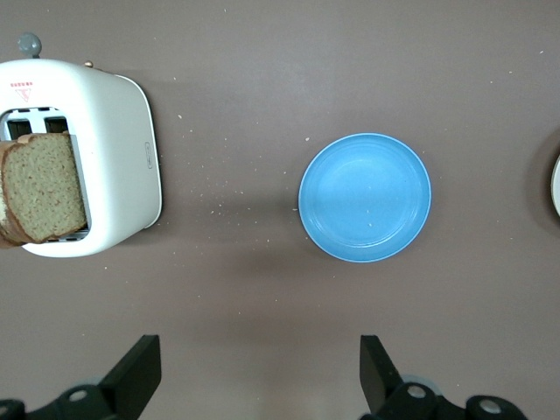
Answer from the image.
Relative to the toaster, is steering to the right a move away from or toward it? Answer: away from
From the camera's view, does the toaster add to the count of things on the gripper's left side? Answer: yes
